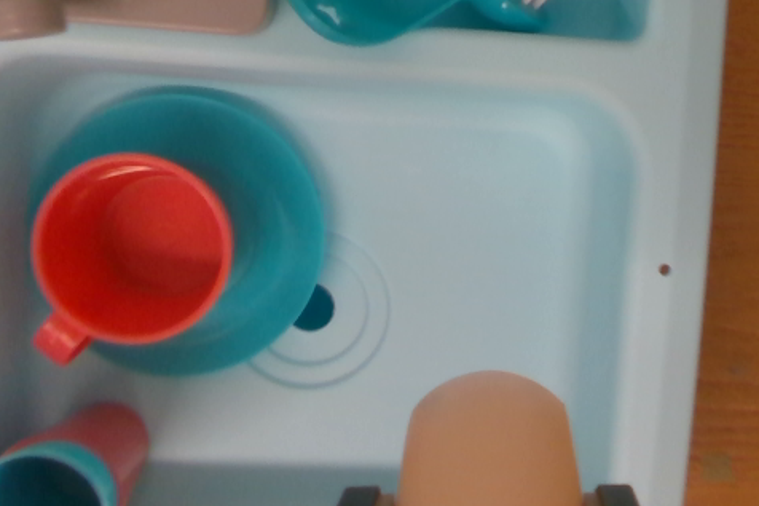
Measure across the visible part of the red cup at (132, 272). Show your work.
Real span ≈ 5.8 cm
Edges: (130, 153), (134, 343)
Span in pixels = √((134 − 130)² + (343 − 153)²) = 190 px
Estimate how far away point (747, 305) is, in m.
0.41
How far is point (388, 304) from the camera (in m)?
0.36
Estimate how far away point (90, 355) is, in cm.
34.5
